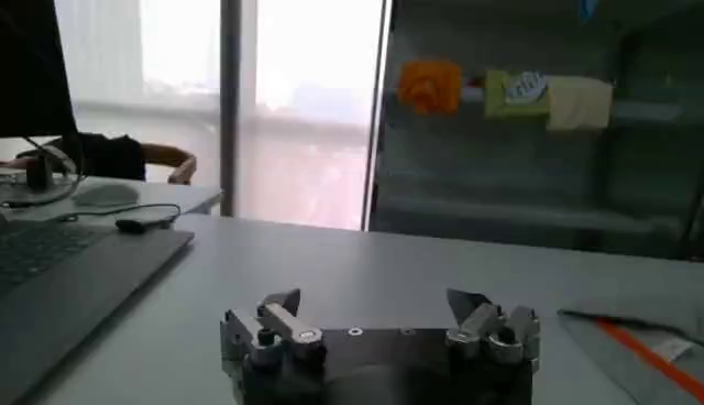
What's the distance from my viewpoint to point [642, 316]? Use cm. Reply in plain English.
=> Measured from the camera, point [642, 316] is 42.3cm away.
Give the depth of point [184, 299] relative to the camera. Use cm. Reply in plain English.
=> Looking through the camera, point [184, 299] is about 37.1cm away.
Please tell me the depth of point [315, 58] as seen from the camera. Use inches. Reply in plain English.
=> From the lens, point [315, 58] is about 64.9in away.
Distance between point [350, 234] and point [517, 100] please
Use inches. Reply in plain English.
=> The straight-line distance between point [350, 234] and point [517, 100] is 31.0in.
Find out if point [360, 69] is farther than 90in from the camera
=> nope
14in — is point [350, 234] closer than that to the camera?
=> nope
